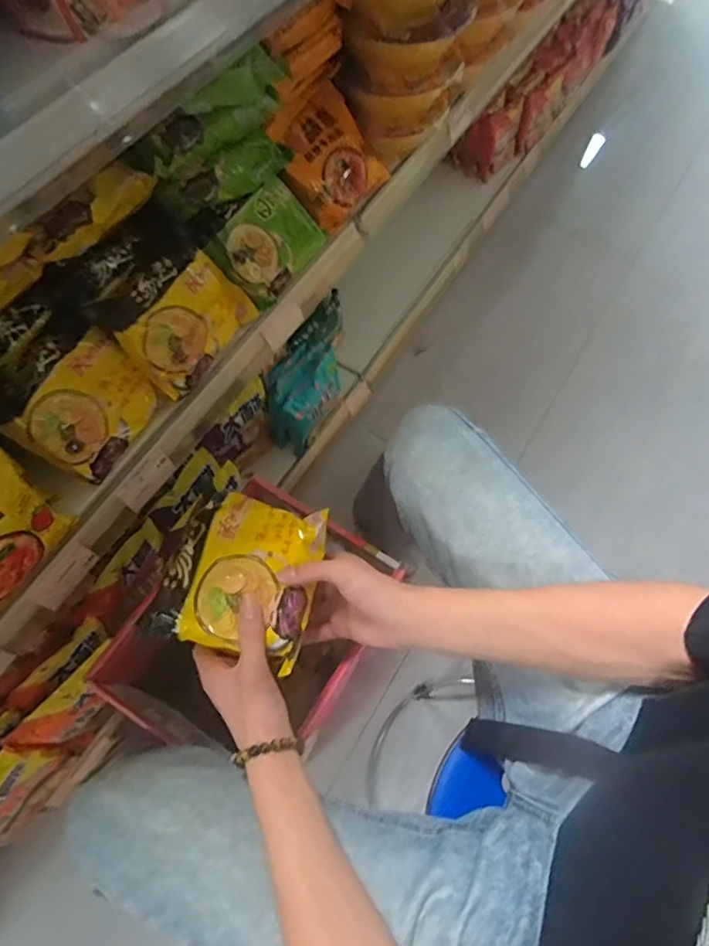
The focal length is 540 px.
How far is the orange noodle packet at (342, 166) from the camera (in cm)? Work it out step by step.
Endpoints: (298, 114), (364, 203)
Physical size ≈ 14.6 cm
Size in pixels = sqrt((364 - 298)^2 + (203 - 114)^2) = 111 px
Depth = focal length * physical size / size in pixels = 540 * 14.6 / 111 = 71.0 cm
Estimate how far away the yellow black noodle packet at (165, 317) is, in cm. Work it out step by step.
Endpoints: (128, 274), (215, 361)
Physical size ≈ 13.6 cm
Size in pixels = sqrt((215 - 128)^2 + (361 - 274)^2) = 123 px
Depth = focal length * physical size / size in pixels = 540 * 13.6 / 123 = 59.7 cm
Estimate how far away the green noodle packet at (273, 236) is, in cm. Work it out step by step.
Endpoints: (230, 280), (304, 208)
Physical size ≈ 12.5 cm
Size in pixels = sqrt((304 - 230)^2 + (280 - 208)^2) = 103 px
Depth = focal length * physical size / size in pixels = 540 * 12.5 / 103 = 65.5 cm
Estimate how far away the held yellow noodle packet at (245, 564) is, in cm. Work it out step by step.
Endpoints: (259, 501), (220, 652)
Physical size ≈ 14.4 cm
Size in pixels = sqrt((259 - 220)^2 + (652 - 501)^2) = 156 px
Depth = focal length * physical size / size in pixels = 540 * 14.4 / 156 = 49.8 cm
